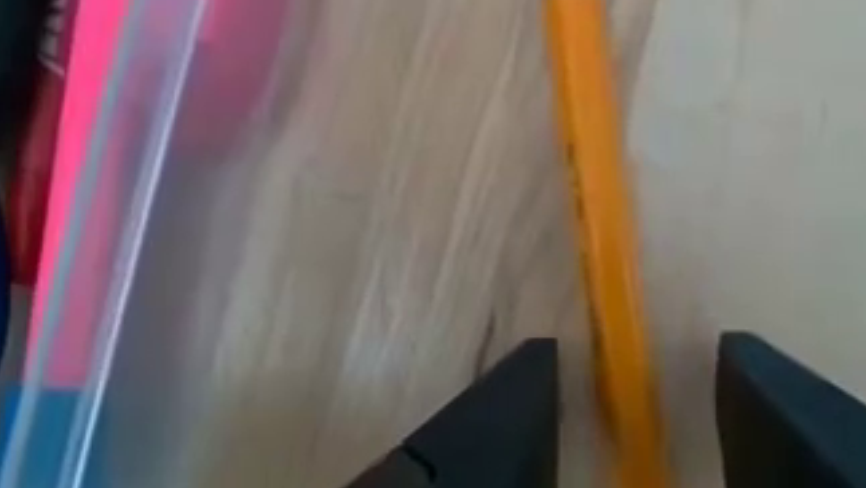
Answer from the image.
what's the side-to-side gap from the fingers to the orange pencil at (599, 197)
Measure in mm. left 6
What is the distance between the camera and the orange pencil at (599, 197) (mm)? 106
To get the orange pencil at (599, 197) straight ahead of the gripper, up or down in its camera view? up
